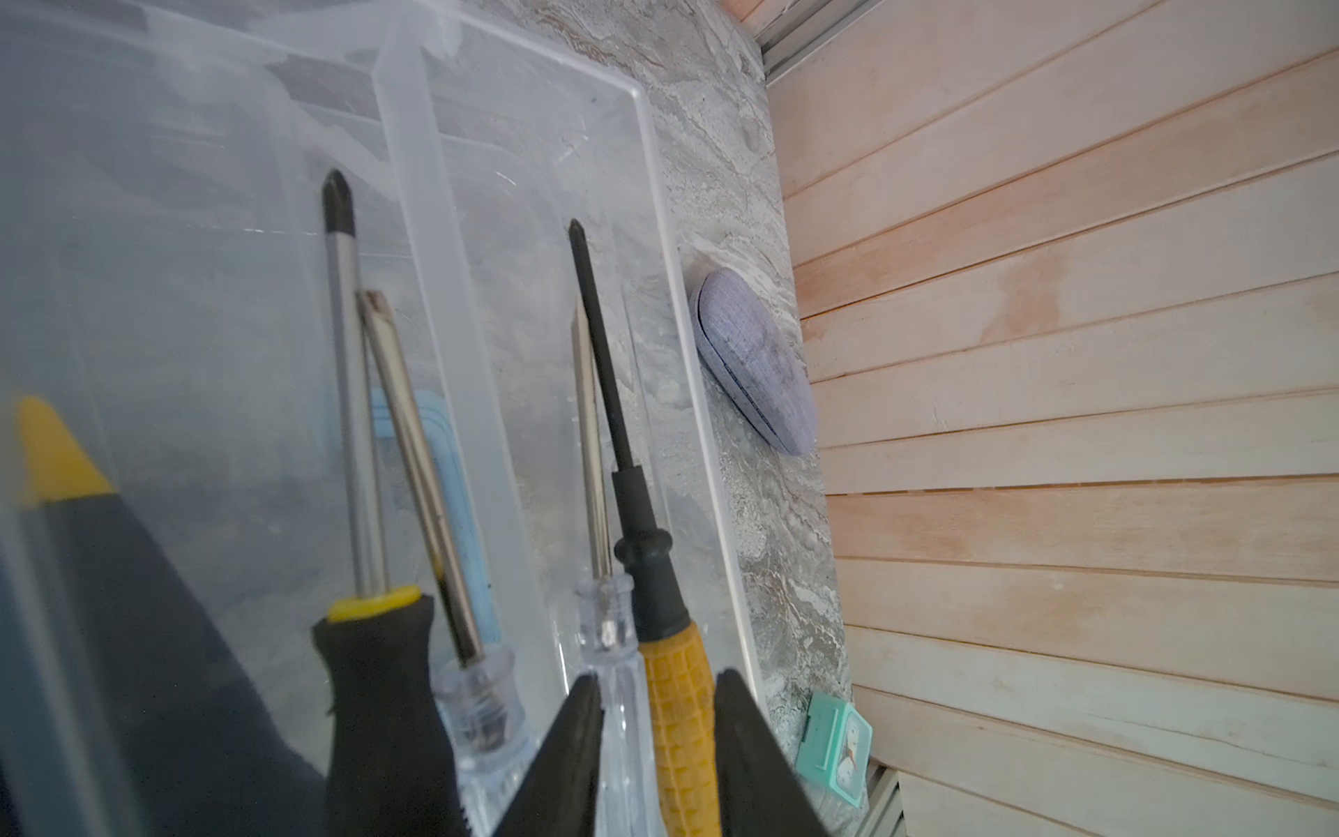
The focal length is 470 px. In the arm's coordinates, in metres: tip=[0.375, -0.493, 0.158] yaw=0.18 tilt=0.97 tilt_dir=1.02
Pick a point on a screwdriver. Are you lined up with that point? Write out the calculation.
Screwdriver: pixel (667, 632)
Spot straight below the gripper: (410, 620)
Error right in the picture ≈ 0.022 m
Error up in the picture ≈ 0.008 m, after correcting for the viewing angle (in raw pixels, the point is below the landing spot)
Picture right, in the arm's axes = (cos(yaw), sin(yaw)) = (cos(0.18), sin(0.18)) = (0.984, 0.179)
Picture up, in the arm's axes = (-sin(yaw), cos(yaw)) = (-0.179, 0.984)
Move = error right × picture right + error up × picture up = 0.022 × (0.984, 0.179) + 0.008 × (-0.179, 0.984) = (0.020, 0.012) m
New position = tip + move = (0.375, -0.493) + (0.020, 0.012) = (0.395, -0.481) m
Distance to move = √(0.020² + 0.012²) = 0.023 m
Lined up (within 0.02 m)? 0.023 ≥ 0.02, so no
